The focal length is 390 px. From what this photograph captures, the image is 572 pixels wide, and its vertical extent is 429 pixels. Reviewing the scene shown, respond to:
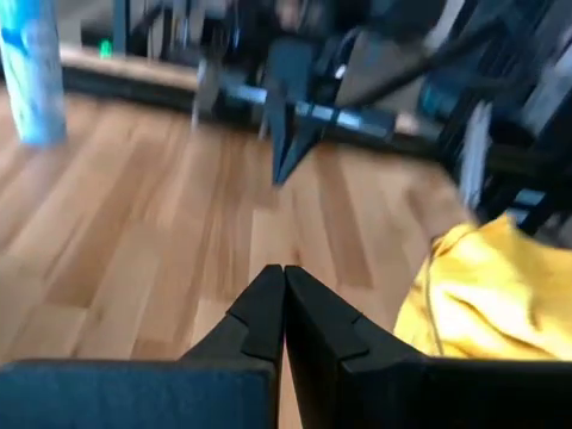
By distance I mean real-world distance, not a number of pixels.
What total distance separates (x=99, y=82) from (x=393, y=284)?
525 mm

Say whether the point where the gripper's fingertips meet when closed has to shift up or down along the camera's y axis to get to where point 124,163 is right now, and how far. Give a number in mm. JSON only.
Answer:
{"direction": "up", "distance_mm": 83}

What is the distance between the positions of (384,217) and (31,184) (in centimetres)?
42.2

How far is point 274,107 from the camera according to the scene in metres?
0.38

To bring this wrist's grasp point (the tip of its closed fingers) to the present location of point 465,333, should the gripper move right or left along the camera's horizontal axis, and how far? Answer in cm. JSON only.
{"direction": "right", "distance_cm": 11.2}

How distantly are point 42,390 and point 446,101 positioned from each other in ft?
2.34

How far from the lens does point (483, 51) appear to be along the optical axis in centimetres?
58.2

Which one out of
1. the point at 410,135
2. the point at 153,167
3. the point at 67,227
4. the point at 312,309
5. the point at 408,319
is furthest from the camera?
the point at 410,135

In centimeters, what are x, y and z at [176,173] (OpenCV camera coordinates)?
(-13.8, -5.2, 47.7)

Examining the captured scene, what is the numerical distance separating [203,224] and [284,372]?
182mm

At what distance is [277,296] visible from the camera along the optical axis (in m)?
0.08

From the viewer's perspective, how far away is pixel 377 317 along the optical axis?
379mm

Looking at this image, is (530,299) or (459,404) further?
(530,299)

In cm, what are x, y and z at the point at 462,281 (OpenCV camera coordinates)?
(11.2, 4.3, 25.4)

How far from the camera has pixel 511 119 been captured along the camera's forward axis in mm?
700

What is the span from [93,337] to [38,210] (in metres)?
0.17

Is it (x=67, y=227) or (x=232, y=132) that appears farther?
(x=232, y=132)

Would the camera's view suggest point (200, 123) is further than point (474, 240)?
Yes

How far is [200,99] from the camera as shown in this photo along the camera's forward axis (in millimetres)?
601

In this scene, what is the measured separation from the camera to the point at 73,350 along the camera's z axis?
27.4 centimetres

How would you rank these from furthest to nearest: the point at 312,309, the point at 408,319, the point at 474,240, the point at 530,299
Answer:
the point at 408,319, the point at 474,240, the point at 530,299, the point at 312,309

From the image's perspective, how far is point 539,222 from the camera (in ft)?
2.45

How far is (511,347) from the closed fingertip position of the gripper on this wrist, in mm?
197

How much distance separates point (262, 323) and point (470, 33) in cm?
62.1

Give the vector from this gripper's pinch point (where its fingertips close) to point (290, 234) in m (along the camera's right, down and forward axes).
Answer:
(0.003, 0.002, 0.332)

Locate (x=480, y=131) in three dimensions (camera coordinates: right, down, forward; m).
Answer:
(0.291, -0.124, 0.606)

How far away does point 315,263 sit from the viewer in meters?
0.41
